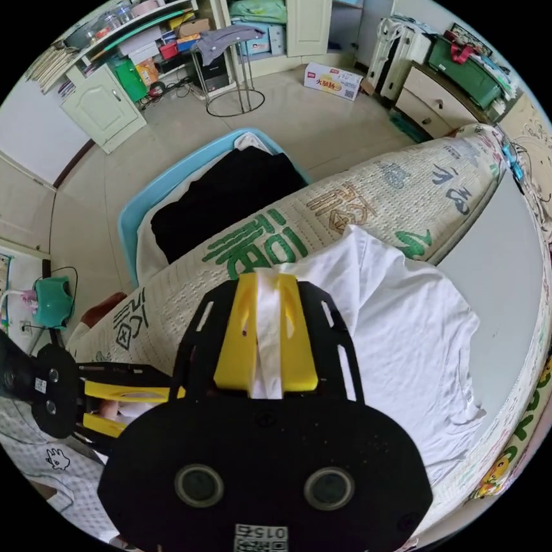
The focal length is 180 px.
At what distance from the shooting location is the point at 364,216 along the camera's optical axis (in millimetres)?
342

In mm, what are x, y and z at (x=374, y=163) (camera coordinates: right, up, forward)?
(265, 297, 388)

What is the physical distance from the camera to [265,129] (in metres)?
1.16

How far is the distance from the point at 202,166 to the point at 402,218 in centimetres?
81.0

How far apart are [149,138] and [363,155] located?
1.98m

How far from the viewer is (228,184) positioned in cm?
61.2

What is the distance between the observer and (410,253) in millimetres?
317

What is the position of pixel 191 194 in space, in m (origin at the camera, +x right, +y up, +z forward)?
(-0.329, 0.321, 0.619)

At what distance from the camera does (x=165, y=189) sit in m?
0.70

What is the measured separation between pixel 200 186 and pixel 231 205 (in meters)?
0.17

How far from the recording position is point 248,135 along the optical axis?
2.195 feet

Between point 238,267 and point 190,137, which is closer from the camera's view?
point 238,267

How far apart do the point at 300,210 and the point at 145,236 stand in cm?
67.3

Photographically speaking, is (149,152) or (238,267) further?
(149,152)

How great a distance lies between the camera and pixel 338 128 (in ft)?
3.90

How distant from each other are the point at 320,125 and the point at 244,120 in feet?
2.11

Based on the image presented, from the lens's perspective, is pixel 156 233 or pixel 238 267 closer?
pixel 238 267

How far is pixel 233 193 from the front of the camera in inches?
23.99

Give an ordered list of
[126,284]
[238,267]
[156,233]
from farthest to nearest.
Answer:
[126,284] → [156,233] → [238,267]

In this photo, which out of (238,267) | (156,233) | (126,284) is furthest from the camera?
(126,284)

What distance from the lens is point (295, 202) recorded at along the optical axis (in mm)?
355

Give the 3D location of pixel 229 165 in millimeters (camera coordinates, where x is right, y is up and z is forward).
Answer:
(-179, 442, 627)

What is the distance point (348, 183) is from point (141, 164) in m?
1.70
